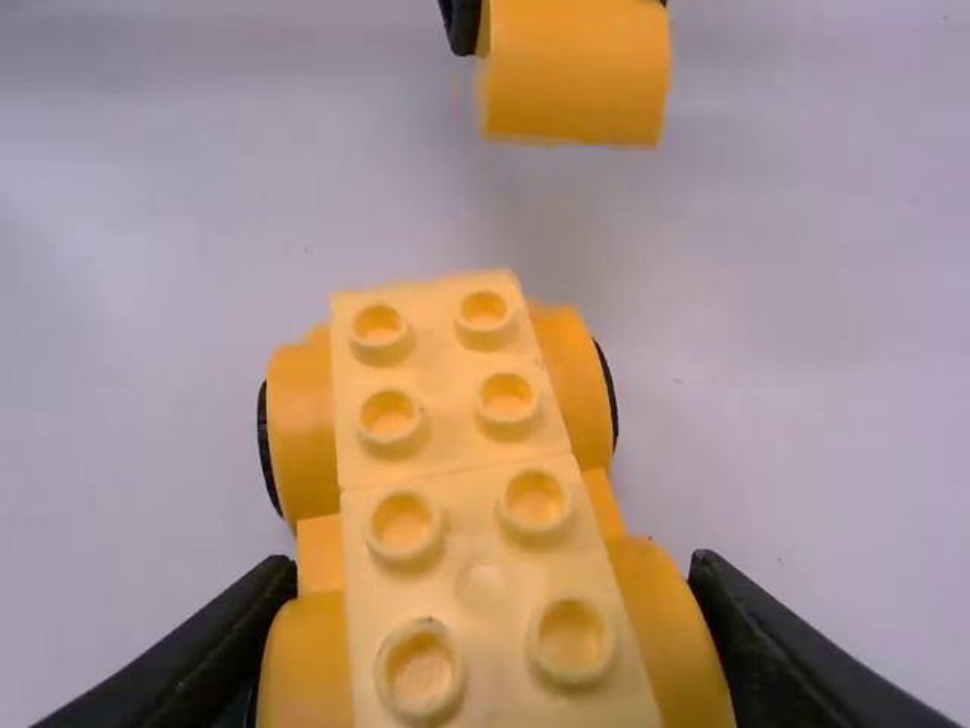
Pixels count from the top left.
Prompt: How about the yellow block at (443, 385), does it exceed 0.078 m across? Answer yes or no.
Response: No.

